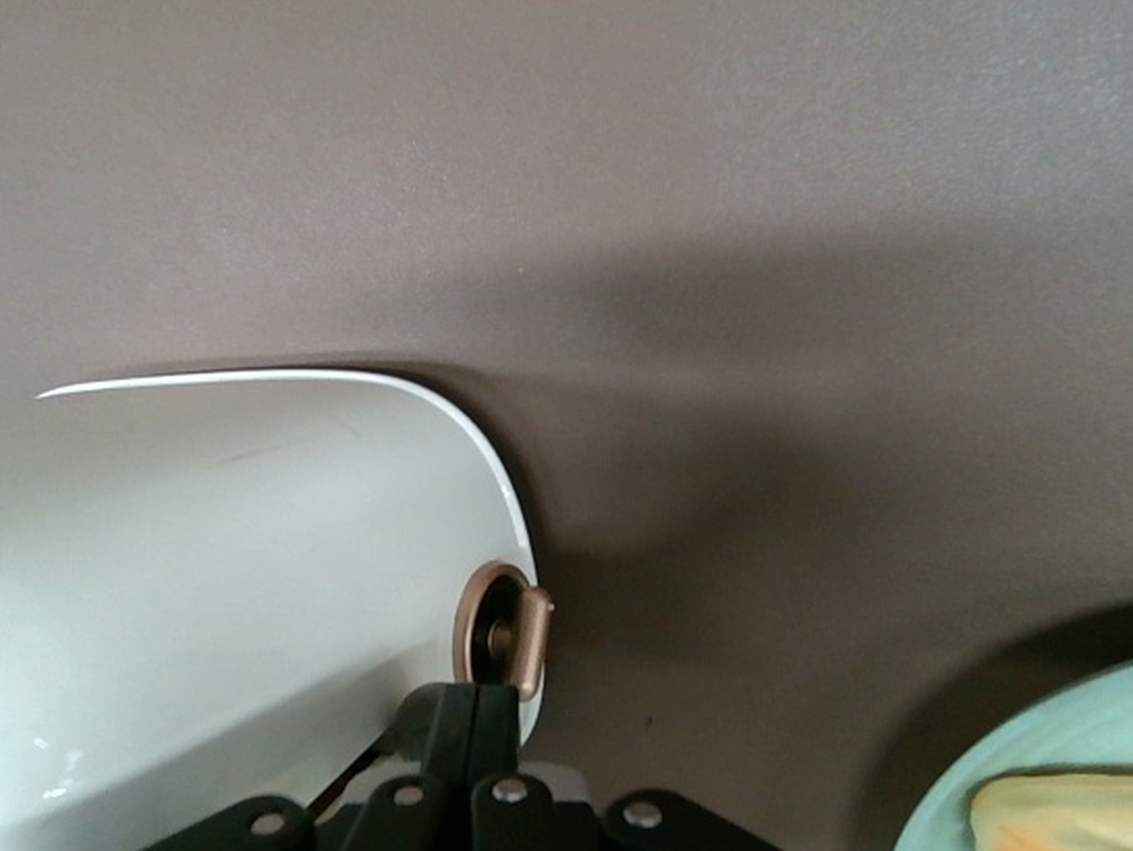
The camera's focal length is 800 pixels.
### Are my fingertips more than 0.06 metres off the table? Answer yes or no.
Yes.

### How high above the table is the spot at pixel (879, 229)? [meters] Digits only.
0.000

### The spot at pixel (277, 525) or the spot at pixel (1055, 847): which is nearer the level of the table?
spot at pixel (1055, 847)

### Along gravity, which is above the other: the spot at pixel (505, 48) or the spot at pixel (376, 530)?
spot at pixel (376, 530)

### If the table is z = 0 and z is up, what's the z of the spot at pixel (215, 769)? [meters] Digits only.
0.129

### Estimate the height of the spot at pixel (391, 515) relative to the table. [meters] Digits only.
0.063

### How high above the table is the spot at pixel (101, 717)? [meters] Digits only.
0.141

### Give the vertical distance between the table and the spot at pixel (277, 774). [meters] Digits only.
0.118

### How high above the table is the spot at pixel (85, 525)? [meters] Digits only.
0.119

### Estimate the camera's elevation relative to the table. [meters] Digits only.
0.210

